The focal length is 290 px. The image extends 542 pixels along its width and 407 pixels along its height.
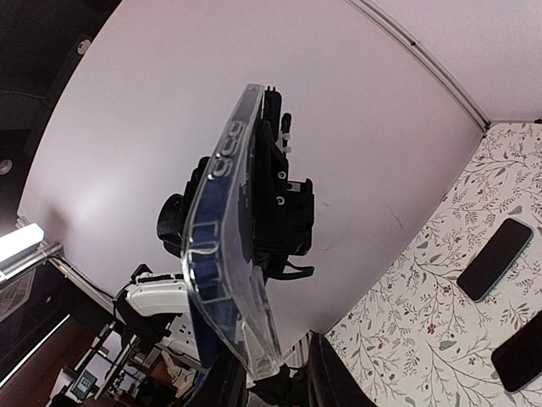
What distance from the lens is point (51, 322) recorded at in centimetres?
375.7

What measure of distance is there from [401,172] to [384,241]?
0.579 ft

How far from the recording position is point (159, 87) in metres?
0.60

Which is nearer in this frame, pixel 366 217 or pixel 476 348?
pixel 476 348

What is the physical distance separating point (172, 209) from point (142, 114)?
0.43m

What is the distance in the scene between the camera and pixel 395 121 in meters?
0.62

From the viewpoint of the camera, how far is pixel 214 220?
6.8 centimetres

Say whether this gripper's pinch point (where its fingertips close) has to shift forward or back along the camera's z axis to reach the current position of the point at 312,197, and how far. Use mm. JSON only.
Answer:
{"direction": "forward", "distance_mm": 140}

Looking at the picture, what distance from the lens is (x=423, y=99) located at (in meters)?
0.61

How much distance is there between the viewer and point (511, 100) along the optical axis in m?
0.45

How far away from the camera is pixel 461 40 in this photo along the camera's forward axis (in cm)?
43.0

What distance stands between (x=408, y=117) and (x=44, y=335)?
5763mm

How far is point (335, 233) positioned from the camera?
68.1 cm

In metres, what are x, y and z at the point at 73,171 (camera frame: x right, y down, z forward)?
(-0.529, -0.080, 0.639)

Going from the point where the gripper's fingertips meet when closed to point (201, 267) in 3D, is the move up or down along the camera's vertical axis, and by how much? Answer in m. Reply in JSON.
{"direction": "up", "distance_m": 0.038}

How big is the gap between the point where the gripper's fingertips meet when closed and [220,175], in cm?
6.3

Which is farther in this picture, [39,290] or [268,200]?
[39,290]

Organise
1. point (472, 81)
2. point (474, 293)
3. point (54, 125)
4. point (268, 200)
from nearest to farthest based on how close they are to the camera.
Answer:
point (268, 200)
point (474, 293)
point (472, 81)
point (54, 125)

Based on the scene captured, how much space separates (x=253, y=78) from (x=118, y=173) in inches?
15.57

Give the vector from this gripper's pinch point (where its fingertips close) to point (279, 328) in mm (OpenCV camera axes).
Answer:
(16, 293, 645)

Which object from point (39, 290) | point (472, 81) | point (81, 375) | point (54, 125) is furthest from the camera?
point (39, 290)

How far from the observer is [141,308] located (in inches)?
16.02

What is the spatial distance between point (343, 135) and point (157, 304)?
0.51m

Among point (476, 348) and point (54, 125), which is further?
point (54, 125)

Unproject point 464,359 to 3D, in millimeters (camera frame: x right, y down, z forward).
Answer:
(272, 223, 303)

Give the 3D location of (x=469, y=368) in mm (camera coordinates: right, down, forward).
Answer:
(270, 228, 286)

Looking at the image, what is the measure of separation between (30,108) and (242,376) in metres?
2.87
